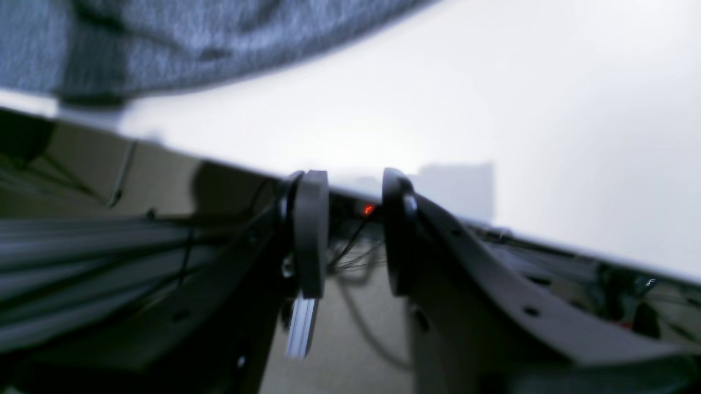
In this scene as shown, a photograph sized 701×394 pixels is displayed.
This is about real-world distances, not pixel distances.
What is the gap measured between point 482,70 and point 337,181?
0.11 m

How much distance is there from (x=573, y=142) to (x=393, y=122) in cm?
10.2

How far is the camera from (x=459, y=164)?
0.583ft

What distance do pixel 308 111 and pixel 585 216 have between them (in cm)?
17.5

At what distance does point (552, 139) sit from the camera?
0.558 ft

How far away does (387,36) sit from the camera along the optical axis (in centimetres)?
18.4

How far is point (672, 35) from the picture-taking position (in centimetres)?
15.9

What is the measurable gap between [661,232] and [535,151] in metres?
0.08

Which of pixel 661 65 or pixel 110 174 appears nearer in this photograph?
pixel 661 65

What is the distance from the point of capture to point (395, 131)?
0.18 metres

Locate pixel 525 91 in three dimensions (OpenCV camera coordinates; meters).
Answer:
(0.100, -0.061, 0.172)

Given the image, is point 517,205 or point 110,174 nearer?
point 517,205

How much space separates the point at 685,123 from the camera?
15.9cm

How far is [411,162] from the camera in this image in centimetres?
18.2

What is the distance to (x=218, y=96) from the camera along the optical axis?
0.21m

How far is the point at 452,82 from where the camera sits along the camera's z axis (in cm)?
17.8

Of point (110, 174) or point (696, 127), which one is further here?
point (110, 174)

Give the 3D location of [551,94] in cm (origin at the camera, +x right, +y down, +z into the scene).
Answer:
(11.3, -5.8, 17.0)

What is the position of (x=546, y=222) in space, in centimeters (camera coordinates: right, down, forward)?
(11.1, 1.5, 17.1)

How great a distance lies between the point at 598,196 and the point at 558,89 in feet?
0.21
